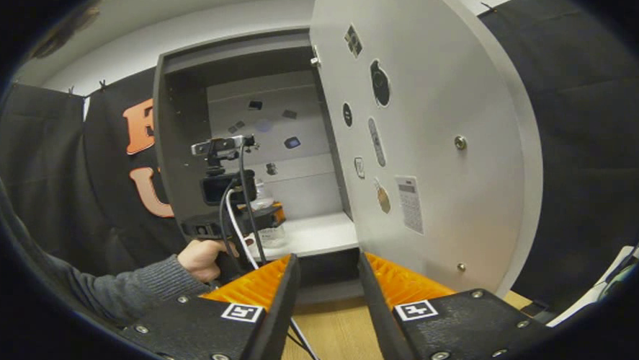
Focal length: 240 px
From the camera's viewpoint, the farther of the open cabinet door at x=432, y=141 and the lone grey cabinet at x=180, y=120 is the lone grey cabinet.
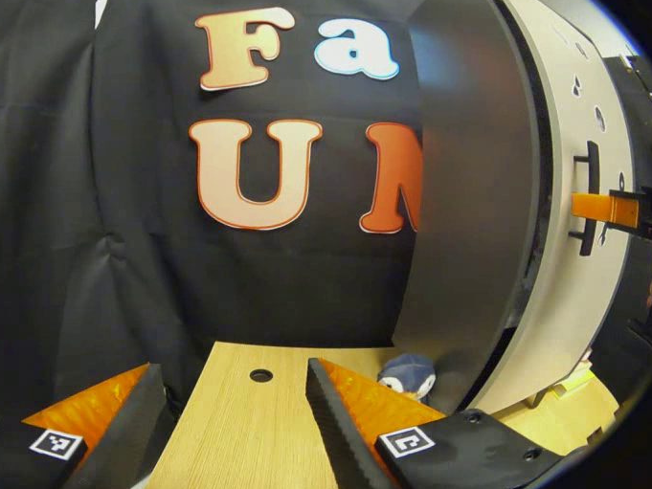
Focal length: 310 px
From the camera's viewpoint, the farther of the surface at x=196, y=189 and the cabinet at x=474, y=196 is the surface at x=196, y=189.
